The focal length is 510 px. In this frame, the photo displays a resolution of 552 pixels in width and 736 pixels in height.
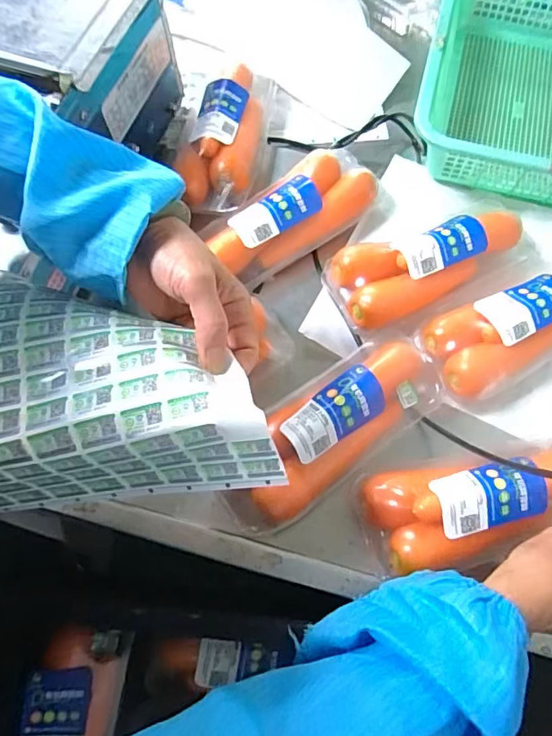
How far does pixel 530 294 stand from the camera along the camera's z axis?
0.50 m

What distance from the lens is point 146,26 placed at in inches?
20.69

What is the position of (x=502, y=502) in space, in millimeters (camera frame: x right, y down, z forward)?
(195, 115, 424)

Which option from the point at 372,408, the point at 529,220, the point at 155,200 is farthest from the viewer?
the point at 529,220

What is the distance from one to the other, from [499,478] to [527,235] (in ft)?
1.00

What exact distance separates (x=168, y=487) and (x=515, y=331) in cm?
35.1

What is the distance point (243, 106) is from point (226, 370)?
417 mm

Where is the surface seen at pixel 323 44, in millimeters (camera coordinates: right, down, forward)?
(68, -449, 684)

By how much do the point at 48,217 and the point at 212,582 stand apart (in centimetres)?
43.6

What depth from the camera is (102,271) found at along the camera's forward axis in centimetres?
34.5

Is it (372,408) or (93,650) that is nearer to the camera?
(372,408)

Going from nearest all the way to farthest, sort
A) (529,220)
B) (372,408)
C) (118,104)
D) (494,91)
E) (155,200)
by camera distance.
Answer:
(155,200) < (372,408) < (118,104) < (529,220) < (494,91)

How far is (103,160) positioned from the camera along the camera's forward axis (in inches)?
13.92

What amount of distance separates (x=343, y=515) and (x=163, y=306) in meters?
0.26

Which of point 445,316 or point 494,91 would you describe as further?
point 494,91

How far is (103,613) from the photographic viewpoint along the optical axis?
1.892 ft

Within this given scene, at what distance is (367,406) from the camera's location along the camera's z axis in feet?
1.54

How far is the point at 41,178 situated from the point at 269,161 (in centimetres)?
38.3

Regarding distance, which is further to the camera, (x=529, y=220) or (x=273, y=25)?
(x=273, y=25)

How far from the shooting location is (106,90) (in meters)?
0.50

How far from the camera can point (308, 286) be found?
22.27 inches

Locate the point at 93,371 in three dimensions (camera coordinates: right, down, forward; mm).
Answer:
(-115, 2, 338)

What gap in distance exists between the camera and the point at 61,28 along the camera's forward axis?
48.4 cm
